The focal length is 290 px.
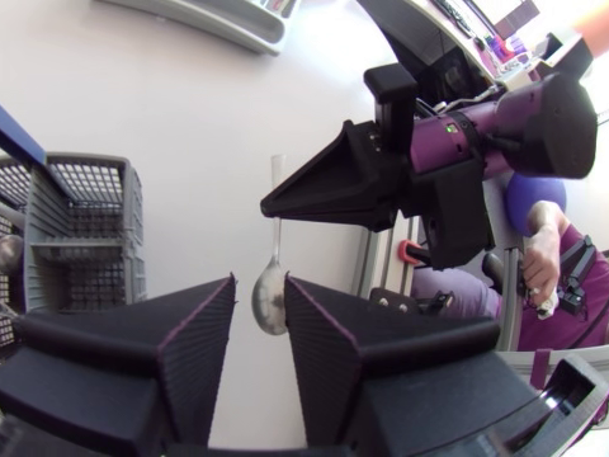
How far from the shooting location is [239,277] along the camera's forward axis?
30.8 cm

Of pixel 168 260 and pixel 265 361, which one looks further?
pixel 265 361

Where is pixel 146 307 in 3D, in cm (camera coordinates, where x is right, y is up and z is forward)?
(-3.7, -2.0, 5.9)

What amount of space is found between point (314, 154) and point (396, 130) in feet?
0.829

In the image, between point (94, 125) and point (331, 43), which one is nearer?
point (94, 125)

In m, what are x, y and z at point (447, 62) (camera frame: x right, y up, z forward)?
(1.078, 1.134, 1.633)

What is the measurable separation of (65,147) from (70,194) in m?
0.086

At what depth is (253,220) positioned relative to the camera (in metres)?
0.327

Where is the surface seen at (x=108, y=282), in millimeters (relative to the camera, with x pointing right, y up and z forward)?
(-186, -56, 228)

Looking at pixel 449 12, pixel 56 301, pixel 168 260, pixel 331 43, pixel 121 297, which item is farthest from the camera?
pixel 449 12

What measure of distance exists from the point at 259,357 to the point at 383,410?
0.299 metres

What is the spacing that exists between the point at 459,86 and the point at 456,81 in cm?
5.0

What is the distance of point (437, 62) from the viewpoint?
173.6 centimetres

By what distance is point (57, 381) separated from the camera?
2.9cm

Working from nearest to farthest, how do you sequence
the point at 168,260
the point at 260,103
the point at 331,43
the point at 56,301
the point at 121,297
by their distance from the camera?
the point at 56,301, the point at 121,297, the point at 168,260, the point at 260,103, the point at 331,43

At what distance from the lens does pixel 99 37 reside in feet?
0.841

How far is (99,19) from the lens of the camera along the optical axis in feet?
0.842

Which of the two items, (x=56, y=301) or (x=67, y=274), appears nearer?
(x=56, y=301)

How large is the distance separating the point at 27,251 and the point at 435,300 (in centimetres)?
46.2

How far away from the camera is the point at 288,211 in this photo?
192 mm

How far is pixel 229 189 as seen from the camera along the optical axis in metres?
0.319

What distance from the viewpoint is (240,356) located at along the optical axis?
0.292 m

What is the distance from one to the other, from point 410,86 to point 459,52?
201.5cm
